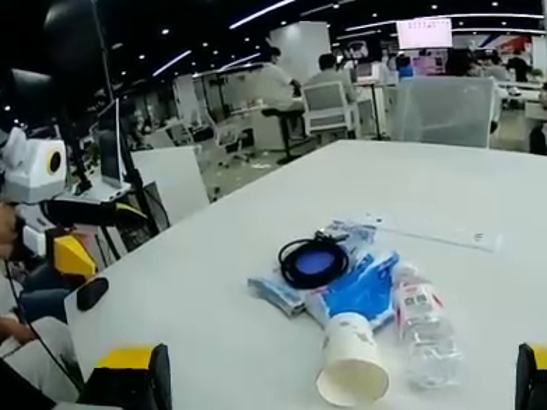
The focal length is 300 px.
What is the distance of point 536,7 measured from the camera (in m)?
2.83

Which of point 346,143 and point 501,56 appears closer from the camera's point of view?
point 346,143

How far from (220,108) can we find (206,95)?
1.687 feet

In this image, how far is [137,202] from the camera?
1.02 m

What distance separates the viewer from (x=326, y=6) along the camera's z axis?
4679 mm

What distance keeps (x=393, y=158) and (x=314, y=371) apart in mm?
779

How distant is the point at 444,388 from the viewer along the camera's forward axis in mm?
225

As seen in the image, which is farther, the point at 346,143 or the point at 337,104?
the point at 337,104

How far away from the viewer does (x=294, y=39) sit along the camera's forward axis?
5.02 m

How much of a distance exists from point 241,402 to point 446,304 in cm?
29.1

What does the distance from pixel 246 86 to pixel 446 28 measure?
3.83 m

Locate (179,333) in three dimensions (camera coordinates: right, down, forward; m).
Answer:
(-0.154, 0.195, 0.416)

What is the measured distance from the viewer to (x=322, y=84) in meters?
3.00

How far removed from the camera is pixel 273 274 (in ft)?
1.64

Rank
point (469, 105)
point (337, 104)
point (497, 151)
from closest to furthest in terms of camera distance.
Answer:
point (497, 151) < point (469, 105) < point (337, 104)

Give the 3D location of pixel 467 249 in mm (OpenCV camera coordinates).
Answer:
(318, 74, 408)

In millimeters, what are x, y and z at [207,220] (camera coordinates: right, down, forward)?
(-180, 40, 795)

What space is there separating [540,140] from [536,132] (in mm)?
103

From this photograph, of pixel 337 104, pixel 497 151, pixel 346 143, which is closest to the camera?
pixel 497 151

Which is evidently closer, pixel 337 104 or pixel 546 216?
pixel 546 216

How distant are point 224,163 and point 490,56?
215.20 inches

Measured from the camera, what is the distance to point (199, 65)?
572.6 cm

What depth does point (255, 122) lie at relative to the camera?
16.029 ft
